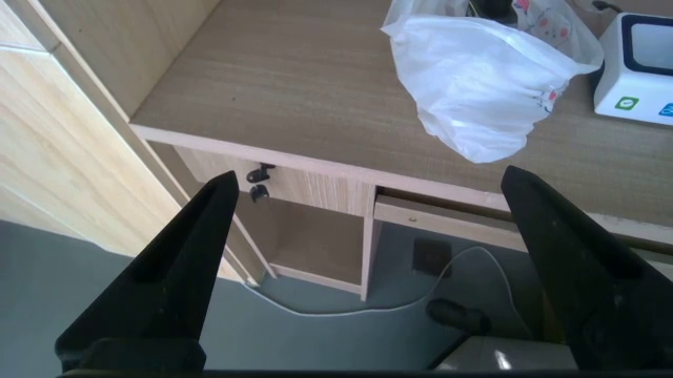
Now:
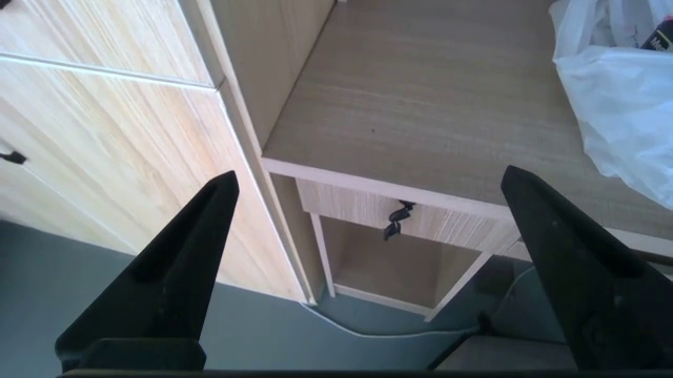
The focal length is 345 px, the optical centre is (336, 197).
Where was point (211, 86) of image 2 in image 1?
[44, 50]
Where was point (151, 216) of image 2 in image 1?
[70, 191]
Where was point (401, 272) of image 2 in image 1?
[335, 252]
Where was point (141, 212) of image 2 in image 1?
[59, 188]
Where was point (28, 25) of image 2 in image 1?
out of view
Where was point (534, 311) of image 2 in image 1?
[467, 290]
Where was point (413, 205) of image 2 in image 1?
[274, 167]
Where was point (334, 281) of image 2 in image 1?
[269, 261]
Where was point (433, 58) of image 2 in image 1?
[308, 35]
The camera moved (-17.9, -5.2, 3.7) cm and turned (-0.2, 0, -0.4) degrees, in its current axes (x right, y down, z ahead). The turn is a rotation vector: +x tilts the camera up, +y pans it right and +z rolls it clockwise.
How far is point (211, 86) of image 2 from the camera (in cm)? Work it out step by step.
In image 1: (44, 50)
Lens distortion: small
Corrected for the turn = (44, 50) rotated by (0.2, 0, 0.4) degrees = (45, 47)
Parallax in x = 45 - 211 = -166 px
Pixels from centre = 45 - 336 = -291 px
Depth = (focal length · move right - pixels from centre · move ahead) / parallax = (345 · (-17.9) - (-291) · 3.7) / (-166) = (-6175.5 - (-1076.7)) / (-166) = -5098.8 / (-166) = 30.7 cm
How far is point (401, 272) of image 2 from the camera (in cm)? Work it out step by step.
In image 1: (335, 252)
Lens distortion: small
Corrected for the turn = (335, 252) rotated by (0.2, 0, 0.4) degrees = (335, 251)
Parallax in x = 335 - 401 = -66 px
Pixels from centre = 335 - 336 = -1 px
Depth = (focal length · move right - pixels from centre · move ahead) / parallax = (345 · (-17.9) - (-1) · 3.7) / (-66) = (-6175.5 - (-3.7)) / (-66) = -6171.8 / (-66) = 93.5 cm
